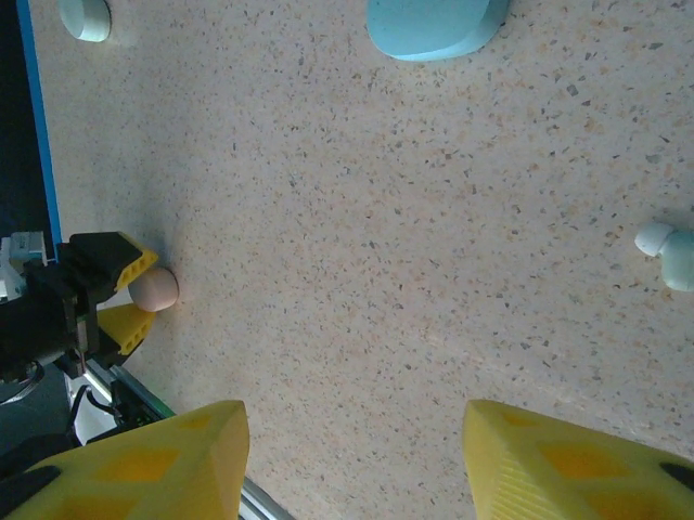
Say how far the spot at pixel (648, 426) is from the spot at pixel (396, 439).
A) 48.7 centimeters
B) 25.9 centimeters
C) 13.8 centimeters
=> C
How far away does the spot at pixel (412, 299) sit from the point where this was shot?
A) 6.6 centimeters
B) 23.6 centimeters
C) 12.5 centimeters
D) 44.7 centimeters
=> B
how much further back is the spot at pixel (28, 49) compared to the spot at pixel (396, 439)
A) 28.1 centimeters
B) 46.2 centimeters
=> A
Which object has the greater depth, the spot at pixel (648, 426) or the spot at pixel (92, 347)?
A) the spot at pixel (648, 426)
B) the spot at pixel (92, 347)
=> B
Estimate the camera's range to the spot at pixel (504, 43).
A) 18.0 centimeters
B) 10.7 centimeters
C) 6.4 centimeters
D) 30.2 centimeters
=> A
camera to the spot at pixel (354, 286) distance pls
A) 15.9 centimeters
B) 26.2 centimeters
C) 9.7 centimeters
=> B
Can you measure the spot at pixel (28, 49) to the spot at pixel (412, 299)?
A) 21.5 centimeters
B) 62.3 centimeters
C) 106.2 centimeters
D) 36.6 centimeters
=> B
